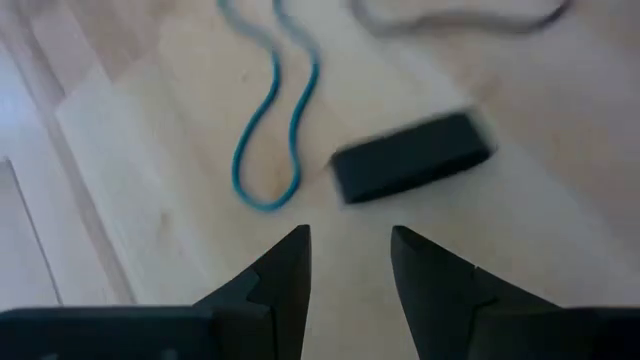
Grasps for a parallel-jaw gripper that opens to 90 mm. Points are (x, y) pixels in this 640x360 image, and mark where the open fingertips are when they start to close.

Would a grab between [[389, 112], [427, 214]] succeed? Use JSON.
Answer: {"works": true}

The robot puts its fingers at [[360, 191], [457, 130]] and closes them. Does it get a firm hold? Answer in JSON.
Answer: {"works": false, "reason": "too_narrow"}

